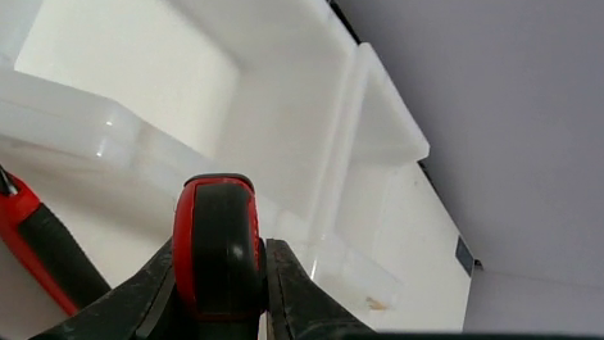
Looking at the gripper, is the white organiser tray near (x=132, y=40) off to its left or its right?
That's left.
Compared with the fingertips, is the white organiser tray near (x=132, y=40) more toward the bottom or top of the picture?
The white organiser tray near (x=132, y=40) is closer to the top edge than the fingertips.
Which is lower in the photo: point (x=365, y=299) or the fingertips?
Point (x=365, y=299) is lower in the photo.
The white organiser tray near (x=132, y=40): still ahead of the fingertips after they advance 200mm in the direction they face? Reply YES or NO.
NO
